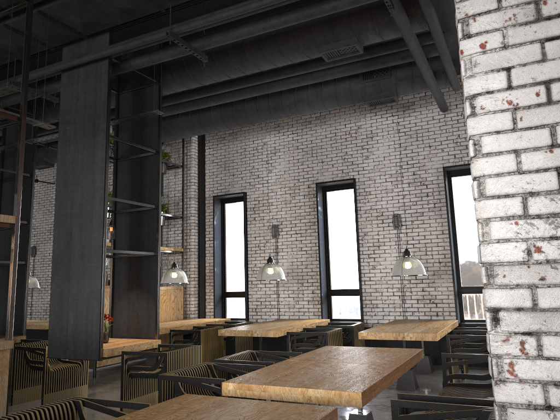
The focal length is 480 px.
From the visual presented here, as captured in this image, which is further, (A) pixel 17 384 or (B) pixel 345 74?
(B) pixel 345 74

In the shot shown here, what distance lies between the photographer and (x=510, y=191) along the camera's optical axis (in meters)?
1.50

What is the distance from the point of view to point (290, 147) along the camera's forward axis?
9.96 metres

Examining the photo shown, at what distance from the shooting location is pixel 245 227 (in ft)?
33.2

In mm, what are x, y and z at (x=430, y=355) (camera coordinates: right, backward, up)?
(2530, -8172, -2614)

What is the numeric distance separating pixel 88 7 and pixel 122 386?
4245 mm

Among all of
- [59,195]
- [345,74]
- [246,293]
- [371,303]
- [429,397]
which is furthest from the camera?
[246,293]

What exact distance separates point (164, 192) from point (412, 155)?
215 inches

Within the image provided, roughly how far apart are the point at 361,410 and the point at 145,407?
2.20 meters

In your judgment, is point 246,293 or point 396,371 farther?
point 246,293

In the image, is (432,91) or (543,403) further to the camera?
(432,91)

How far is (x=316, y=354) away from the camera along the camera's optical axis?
456cm

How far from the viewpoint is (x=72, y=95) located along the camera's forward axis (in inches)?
243

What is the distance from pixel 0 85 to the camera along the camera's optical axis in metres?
6.64

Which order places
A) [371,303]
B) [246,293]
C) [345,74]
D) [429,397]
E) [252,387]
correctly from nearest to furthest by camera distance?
1. [429,397]
2. [252,387]
3. [345,74]
4. [371,303]
5. [246,293]

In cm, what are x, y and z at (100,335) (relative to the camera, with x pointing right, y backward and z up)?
(-201, -542, -152)

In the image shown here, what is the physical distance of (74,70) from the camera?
6.23 meters

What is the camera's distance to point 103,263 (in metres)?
5.55

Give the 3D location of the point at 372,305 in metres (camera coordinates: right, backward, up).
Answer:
(1.67, -8.76, -1.90)

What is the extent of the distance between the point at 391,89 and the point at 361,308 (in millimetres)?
3894

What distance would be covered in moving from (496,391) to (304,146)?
8.52m

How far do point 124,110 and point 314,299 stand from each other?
4856 millimetres

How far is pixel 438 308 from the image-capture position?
27.1 ft
